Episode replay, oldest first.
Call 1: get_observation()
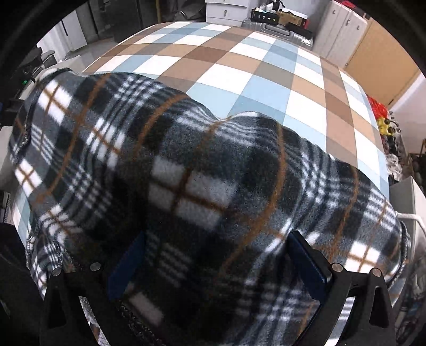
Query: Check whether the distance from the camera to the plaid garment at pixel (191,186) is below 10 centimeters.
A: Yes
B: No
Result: A: Yes
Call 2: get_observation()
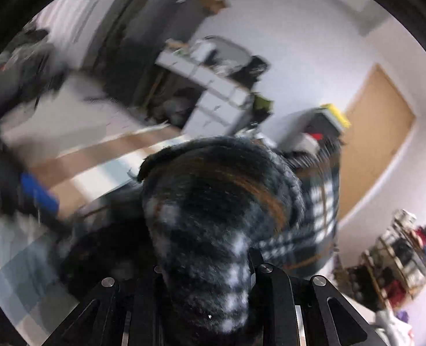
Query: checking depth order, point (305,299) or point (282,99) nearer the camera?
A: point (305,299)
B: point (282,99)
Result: A: point (305,299)
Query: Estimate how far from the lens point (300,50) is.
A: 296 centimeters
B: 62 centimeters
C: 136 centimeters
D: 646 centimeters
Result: C: 136 centimeters
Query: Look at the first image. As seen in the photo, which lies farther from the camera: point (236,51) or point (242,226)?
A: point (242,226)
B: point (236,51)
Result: B: point (236,51)
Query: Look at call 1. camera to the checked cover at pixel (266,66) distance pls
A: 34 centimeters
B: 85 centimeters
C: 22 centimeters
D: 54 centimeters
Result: C: 22 centimeters
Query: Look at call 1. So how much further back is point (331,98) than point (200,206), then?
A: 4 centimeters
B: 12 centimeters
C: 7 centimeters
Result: B: 12 centimeters
